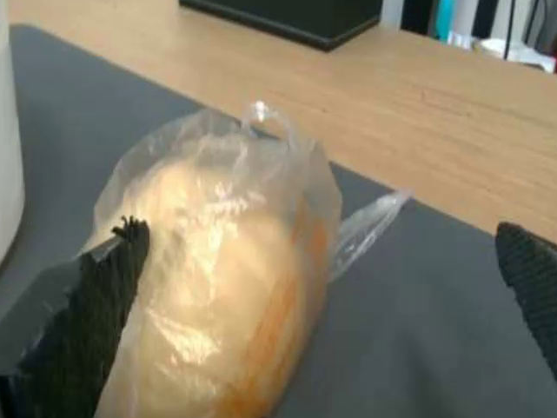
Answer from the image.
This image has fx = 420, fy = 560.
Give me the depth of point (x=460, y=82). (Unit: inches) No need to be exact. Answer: ~15 in
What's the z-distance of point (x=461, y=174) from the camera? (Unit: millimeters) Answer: ~262 mm
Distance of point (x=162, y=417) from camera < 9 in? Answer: yes
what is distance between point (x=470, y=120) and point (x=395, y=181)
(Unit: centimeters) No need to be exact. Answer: ~11 cm
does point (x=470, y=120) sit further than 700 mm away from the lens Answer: no
